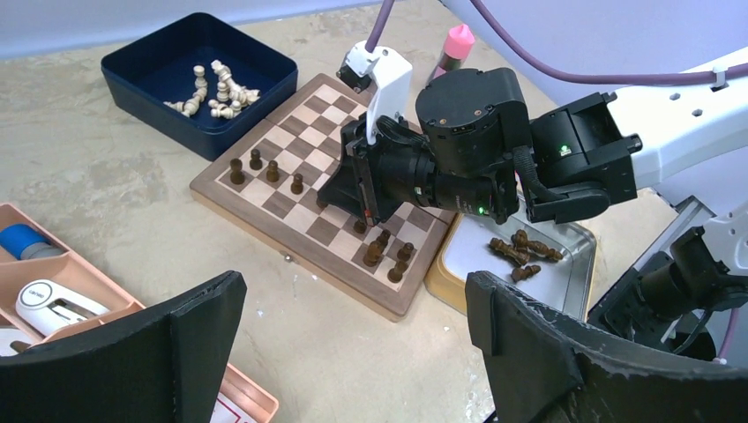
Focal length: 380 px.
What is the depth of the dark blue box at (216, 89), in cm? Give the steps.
Physical size: about 19.2 cm
Edge pixels: (134, 41), (263, 117)
Size in pixels = sqrt((263 - 134)^2 + (117 - 41)^2) = 150 px
Distance = focal length * physical size / size in pixels = 380 * 19.2 / 150 = 48.6 cm
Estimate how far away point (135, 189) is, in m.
0.439
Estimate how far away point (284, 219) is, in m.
0.439
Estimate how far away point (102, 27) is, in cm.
56.0
